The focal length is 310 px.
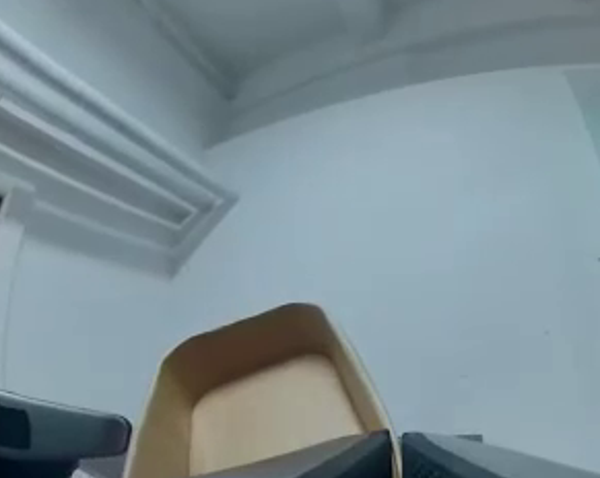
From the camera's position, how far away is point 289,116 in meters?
2.193

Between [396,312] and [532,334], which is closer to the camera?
[532,334]

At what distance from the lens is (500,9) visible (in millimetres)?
1802

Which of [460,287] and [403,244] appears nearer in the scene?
[460,287]

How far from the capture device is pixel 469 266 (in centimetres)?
122.2

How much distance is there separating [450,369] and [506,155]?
3.502 ft

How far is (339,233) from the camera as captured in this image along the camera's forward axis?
63.73 inches

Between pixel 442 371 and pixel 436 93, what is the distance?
151.2 cm

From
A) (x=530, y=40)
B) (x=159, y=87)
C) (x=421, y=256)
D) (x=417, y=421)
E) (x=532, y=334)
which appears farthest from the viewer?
(x=159, y=87)

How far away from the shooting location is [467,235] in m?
1.271

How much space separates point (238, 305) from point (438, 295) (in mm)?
1112

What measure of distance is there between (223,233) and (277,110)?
108.1cm

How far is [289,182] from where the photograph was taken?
192.2 cm

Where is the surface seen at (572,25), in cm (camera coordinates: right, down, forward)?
(177.3, -163.2, 147.9)

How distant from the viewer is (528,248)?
3.628ft

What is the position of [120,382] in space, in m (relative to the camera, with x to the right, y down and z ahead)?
(-1.080, 0.782, 1.700)

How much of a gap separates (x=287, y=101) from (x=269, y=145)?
0.539 metres

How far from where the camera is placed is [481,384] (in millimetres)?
1032

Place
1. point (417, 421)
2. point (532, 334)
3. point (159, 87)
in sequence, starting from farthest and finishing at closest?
point (159, 87)
point (417, 421)
point (532, 334)

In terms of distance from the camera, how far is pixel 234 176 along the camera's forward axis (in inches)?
86.99

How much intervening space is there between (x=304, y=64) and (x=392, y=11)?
2.799 feet

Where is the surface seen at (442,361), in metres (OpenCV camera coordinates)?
(0.578, 0.516, 1.150)

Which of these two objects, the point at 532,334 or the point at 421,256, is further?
the point at 421,256
